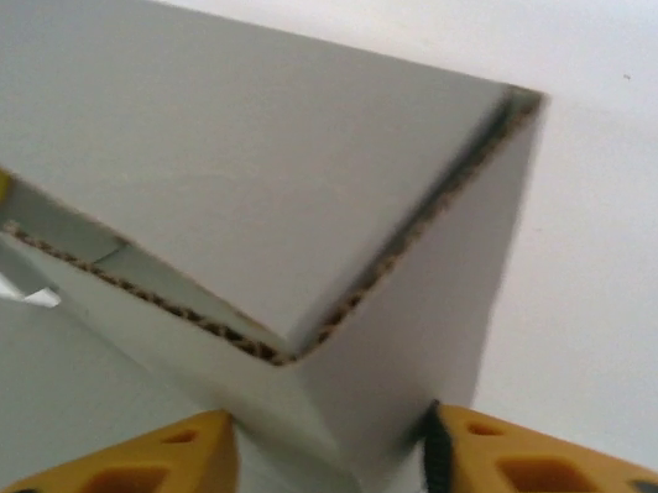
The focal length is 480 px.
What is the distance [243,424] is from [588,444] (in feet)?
0.548

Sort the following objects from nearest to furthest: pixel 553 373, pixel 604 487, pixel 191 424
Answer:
1. pixel 604 487
2. pixel 191 424
3. pixel 553 373

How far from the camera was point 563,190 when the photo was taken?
23.8 cm

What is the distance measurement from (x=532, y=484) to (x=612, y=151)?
222mm

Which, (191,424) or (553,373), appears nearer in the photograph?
(191,424)

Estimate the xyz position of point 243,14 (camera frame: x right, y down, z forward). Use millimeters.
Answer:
(-54, -147, 306)

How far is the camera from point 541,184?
9.46 inches

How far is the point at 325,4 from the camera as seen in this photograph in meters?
0.302

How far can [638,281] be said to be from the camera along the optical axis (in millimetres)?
217

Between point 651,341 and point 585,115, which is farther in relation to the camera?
point 585,115

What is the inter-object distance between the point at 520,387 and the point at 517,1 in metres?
0.225

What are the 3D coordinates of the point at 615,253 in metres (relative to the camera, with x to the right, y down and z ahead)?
(0.134, 0.003, 0.223)

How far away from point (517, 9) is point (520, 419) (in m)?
0.232

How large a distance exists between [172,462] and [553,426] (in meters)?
0.179

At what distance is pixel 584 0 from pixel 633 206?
5.36 inches

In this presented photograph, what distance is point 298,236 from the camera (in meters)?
0.054

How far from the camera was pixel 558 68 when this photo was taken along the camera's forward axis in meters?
0.266

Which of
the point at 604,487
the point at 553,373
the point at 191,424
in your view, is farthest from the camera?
the point at 553,373

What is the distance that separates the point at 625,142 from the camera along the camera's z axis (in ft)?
0.801

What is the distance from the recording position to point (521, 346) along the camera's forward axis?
21.2cm

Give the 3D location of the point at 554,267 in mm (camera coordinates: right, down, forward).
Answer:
(106, 10, 224)

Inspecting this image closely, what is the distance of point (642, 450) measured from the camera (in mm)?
192

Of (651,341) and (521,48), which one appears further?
(521,48)
